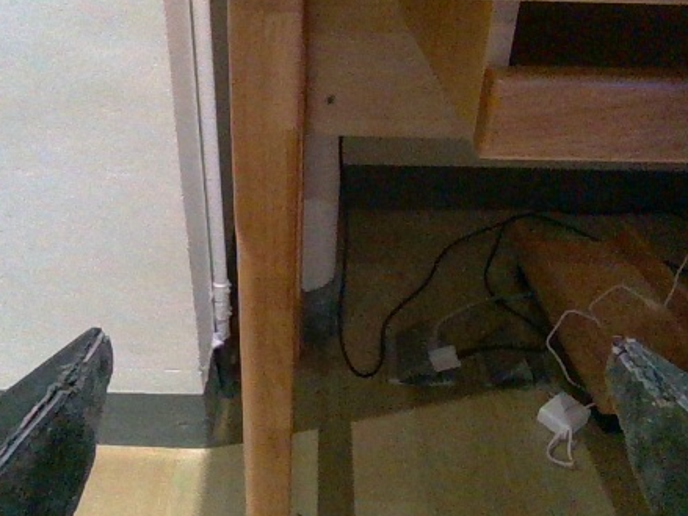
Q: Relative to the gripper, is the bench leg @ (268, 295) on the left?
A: Yes.
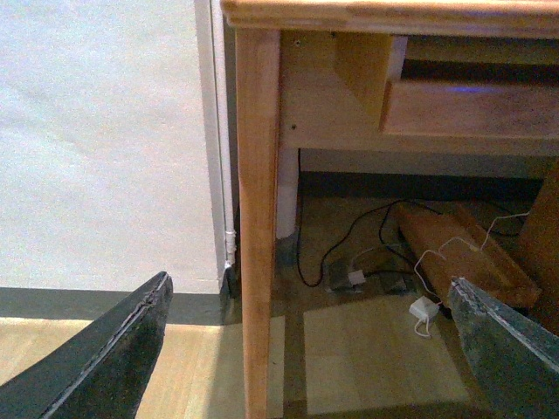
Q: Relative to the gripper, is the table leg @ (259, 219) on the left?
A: Yes.
